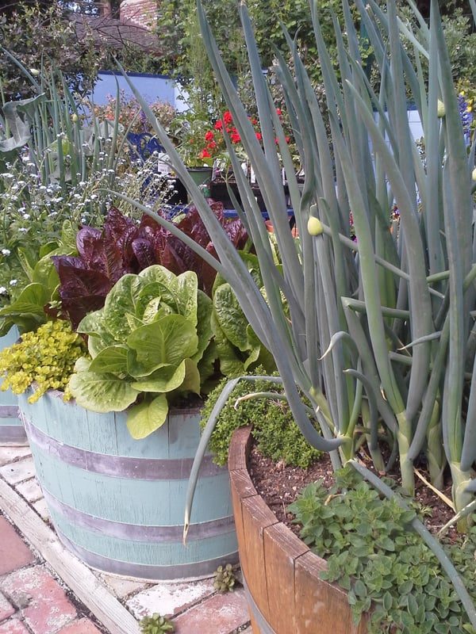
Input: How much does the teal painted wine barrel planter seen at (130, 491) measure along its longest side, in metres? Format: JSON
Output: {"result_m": 0.6}
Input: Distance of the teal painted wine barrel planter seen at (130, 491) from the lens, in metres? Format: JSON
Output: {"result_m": 2.0}
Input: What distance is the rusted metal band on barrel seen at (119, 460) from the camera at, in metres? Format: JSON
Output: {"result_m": 2.0}
